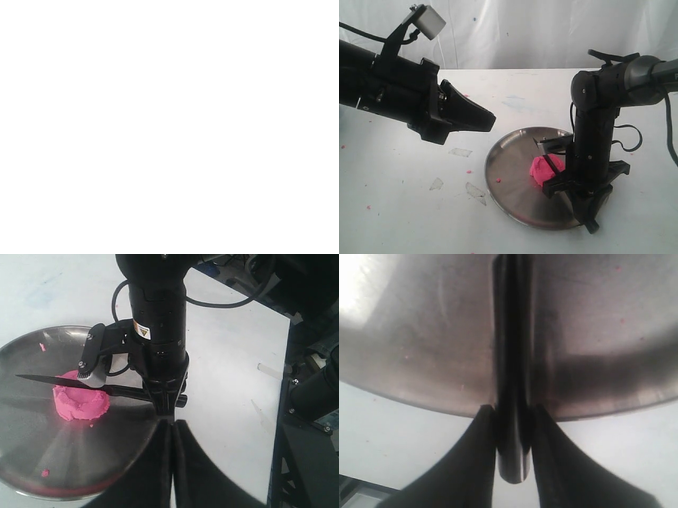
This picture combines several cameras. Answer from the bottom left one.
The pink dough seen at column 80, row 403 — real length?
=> 7.0 centimetres
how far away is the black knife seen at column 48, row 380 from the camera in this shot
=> 36.1 centimetres
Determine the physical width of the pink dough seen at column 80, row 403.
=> 3.8 centimetres
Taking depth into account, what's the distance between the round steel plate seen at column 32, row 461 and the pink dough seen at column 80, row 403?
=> 8.5 centimetres
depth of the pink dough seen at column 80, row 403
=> 34.3 centimetres
